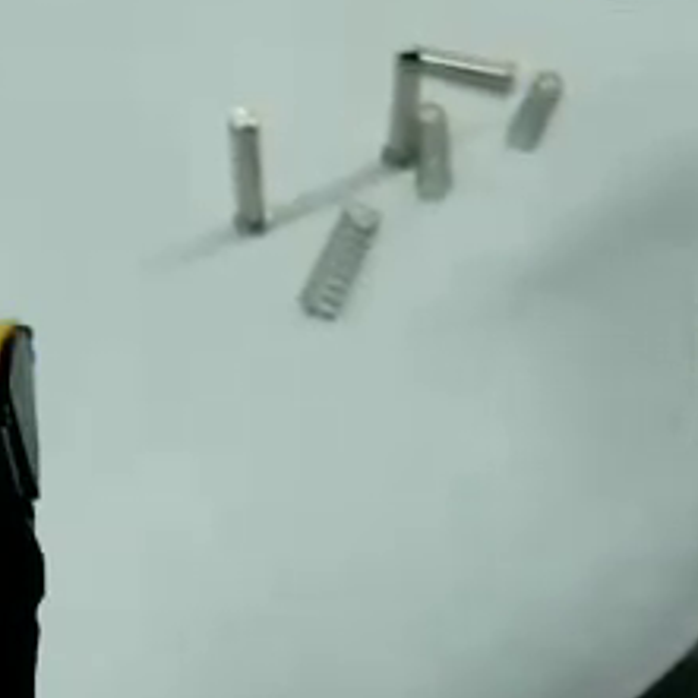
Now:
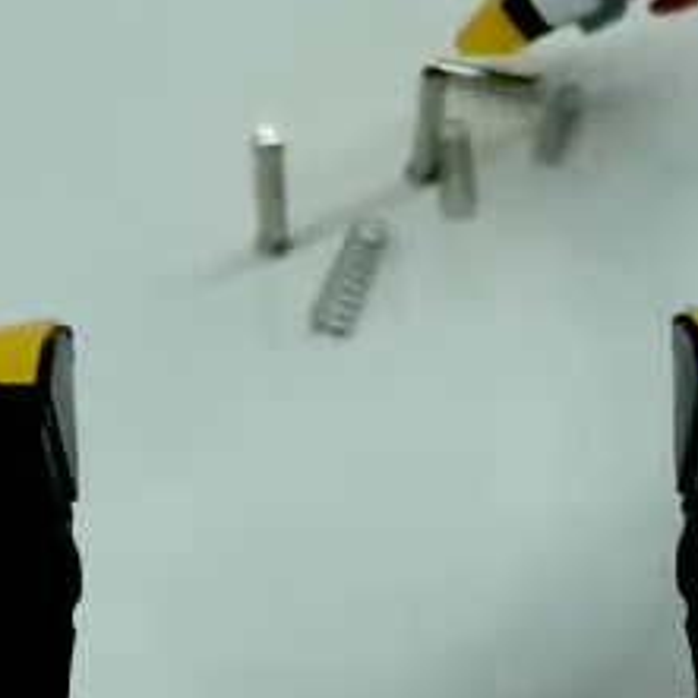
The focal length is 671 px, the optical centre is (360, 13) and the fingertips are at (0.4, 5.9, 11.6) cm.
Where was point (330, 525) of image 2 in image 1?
[309, 503]
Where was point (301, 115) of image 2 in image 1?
[281, 99]
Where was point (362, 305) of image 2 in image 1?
[350, 289]
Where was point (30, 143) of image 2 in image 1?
[18, 127]
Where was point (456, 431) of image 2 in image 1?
[433, 412]
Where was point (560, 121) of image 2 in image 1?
[538, 106]
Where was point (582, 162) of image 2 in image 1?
[561, 146]
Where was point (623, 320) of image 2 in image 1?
[599, 304]
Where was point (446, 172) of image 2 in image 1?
[423, 155]
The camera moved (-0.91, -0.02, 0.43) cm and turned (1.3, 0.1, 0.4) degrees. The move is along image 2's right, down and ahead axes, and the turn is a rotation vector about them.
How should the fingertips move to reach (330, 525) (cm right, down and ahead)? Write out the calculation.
Match in image 1: (309, 503)
Lens distortion: too large to triangulate
Estimated depth ≈ 16.1 cm
Right of the camera ≈ -0.9 cm
Down from the camera ≈ 15.7 cm
Offset = (right, down, depth) − fingertips = (-0.9, 15.7, 16.1) − (0.4, 5.9, 11.6) = (-1.3, 9.8, 4.5) cm
Between the fingers? no
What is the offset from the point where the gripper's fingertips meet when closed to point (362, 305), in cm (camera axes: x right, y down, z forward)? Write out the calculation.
Match in image 1: (350, 289)
Lens distortion: too large to triangulate
Estimated depth ≈ 24.0 cm
Right of the camera ≈ 0.1 cm
Down from the camera ≈ 11.2 cm
Offset = (right, down, depth) − fingertips = (0.1, 11.2, 24.0) − (0.4, 5.9, 11.6) = (-0.3, 5.3, 12.4) cm
Between the fingers? no
